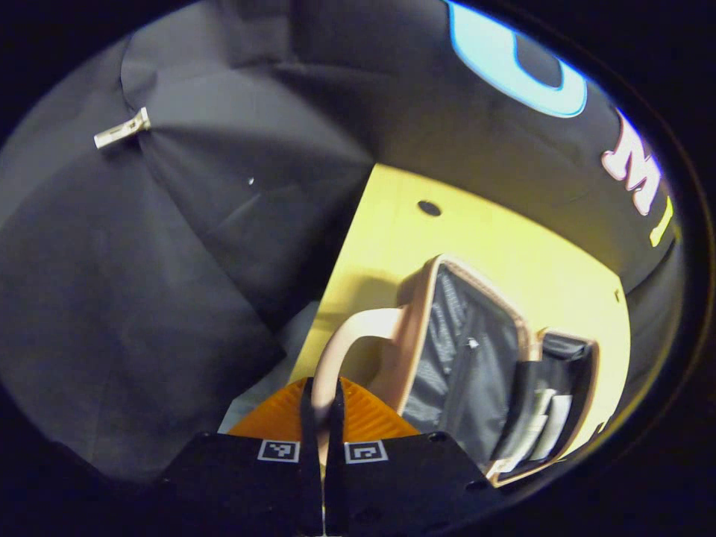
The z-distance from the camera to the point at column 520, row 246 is 498 millimetres.
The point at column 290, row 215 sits 572 millimetres from the camera.
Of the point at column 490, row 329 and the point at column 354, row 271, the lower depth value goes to the point at column 490, row 329.
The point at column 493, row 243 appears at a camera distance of 484 millimetres.
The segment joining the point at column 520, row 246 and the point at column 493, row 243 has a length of 102 millimetres.
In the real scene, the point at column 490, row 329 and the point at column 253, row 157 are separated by 505 millimetres, point to point.
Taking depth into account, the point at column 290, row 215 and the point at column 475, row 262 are 442 millimetres apart.
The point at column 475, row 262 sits 442 millimetres from the camera.
